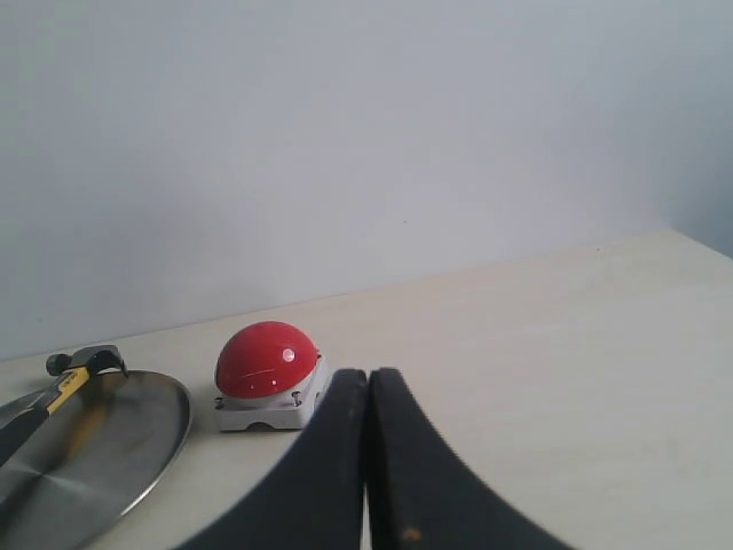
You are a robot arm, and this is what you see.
| 3D dist the spot at x=301, y=515 to the spot at x=380, y=94 (inches) | 23.4 |
| farther from lens, the spot at x=301, y=515 or the spot at x=423, y=336 | spot at x=423, y=336 |
| distance camera to the spot at x=333, y=513 (inches) | 2.7 |
| the spot at x=380, y=94 range from camera (inches) | 24.6 |
| depth to the spot at x=436, y=123 (inches) | 25.3 |
| d(the spot at x=333, y=513, the spot at x=211, y=188) (inches) | 24.3 |
| point-to-point distance the spot at x=204, y=307–the spot at x=436, y=123 (inches) | 14.3 |
